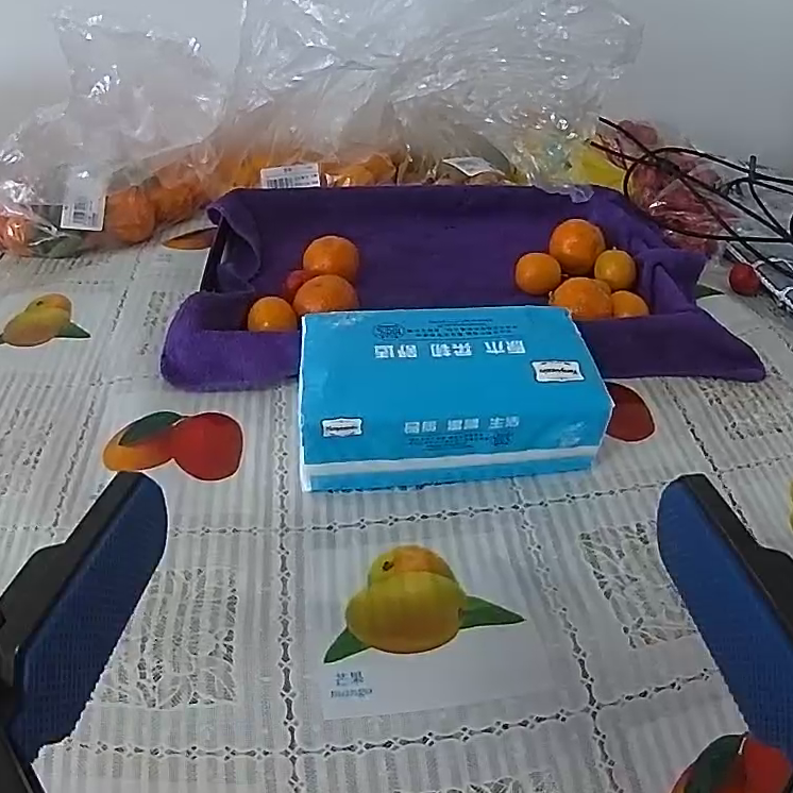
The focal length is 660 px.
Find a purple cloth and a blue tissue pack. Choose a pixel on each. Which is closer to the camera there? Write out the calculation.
Purple cloth: at (423, 221), depth ~ 56.0 cm
Blue tissue pack: at (450, 395), depth ~ 31.0 cm
Comparison: 31.0 < 56.0
Answer: blue tissue pack
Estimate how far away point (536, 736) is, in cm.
21.8
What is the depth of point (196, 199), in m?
0.571
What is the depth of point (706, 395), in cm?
39.8
